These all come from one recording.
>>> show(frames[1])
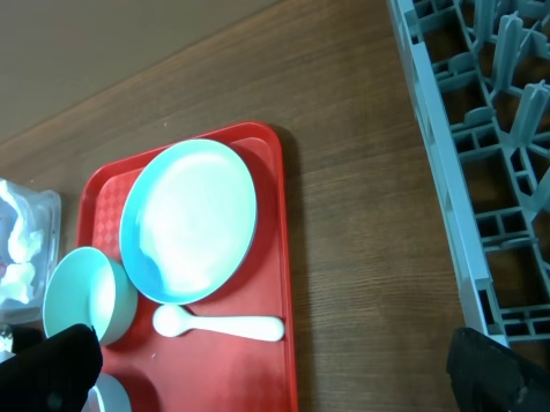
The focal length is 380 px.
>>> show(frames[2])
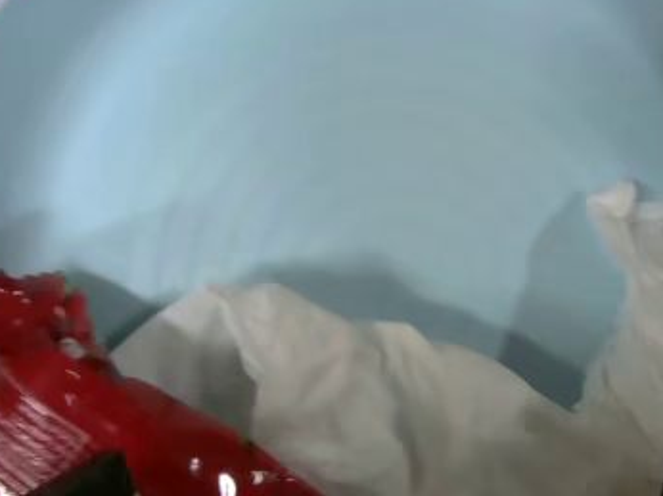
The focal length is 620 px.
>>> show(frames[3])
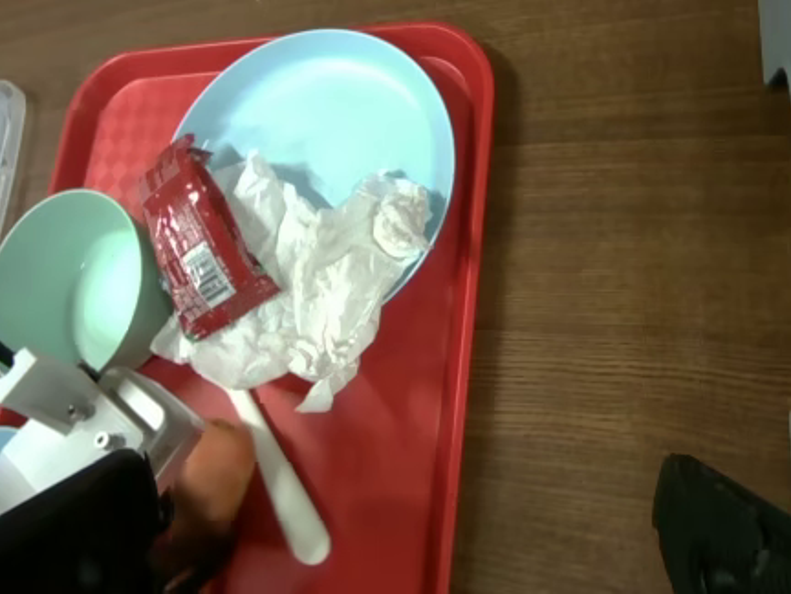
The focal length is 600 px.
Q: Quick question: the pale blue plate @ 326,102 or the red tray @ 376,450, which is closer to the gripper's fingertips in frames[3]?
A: red tray
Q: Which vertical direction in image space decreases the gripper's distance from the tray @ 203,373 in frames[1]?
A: down
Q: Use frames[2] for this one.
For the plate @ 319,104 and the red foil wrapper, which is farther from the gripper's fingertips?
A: plate
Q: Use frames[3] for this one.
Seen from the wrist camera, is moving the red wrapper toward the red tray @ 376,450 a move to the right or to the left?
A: right
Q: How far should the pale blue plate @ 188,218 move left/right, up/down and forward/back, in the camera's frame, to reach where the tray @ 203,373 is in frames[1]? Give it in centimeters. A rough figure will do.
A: right: 3; down: 15; back: 6
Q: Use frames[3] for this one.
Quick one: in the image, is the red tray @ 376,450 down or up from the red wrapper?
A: down
